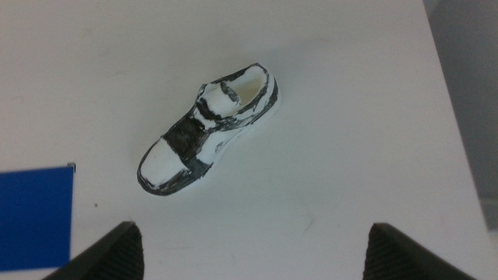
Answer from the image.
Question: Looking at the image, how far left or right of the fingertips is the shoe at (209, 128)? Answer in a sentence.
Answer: Compared with the fingertips, the shoe at (209, 128) sits off to the side by 2.7 cm to the left.

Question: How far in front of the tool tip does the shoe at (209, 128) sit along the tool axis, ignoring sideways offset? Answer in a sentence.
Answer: The gripper's remaining advance to be level with the shoe at (209, 128) is 21.1 cm.

